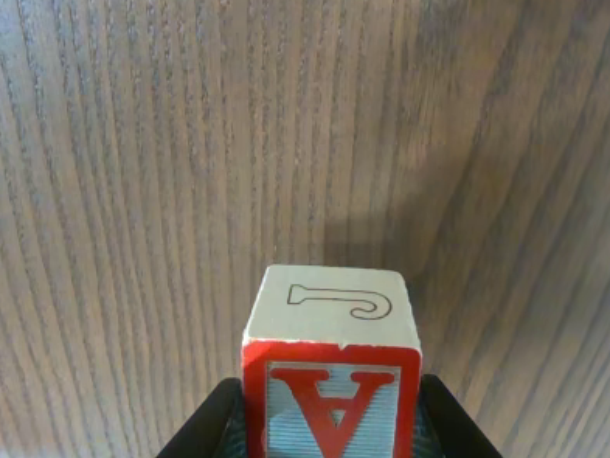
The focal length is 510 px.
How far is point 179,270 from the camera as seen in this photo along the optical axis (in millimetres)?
132

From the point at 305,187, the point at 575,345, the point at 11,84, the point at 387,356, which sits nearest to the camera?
the point at 387,356

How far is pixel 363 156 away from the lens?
122mm

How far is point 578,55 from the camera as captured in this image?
0.117m

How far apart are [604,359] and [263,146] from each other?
145 millimetres

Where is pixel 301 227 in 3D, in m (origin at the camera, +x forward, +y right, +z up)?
(0.130, -0.001, 0.000)

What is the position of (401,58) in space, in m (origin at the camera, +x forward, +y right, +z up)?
(0.112, 0.022, 0.038)

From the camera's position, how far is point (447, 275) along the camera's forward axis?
0.145 meters

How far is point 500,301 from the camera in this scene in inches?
6.02

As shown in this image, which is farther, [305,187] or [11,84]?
[305,187]

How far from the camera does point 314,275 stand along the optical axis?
10.6cm

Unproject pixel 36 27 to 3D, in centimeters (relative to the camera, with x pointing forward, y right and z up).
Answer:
(9.9, -5.2, 3.9)

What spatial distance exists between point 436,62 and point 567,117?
1.54 inches

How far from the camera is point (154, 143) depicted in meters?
0.114

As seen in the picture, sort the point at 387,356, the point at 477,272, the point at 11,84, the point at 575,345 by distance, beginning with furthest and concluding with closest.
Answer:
1. the point at 575,345
2. the point at 477,272
3. the point at 11,84
4. the point at 387,356

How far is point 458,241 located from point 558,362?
7.0 cm

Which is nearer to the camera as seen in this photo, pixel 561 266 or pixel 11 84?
pixel 11 84

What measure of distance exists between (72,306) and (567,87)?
0.137 meters

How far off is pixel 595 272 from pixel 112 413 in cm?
15.4

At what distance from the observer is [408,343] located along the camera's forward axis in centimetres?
8.3

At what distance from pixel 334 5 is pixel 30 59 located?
6.2 centimetres

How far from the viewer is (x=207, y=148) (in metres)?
0.116

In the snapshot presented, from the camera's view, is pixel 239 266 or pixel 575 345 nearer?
pixel 239 266
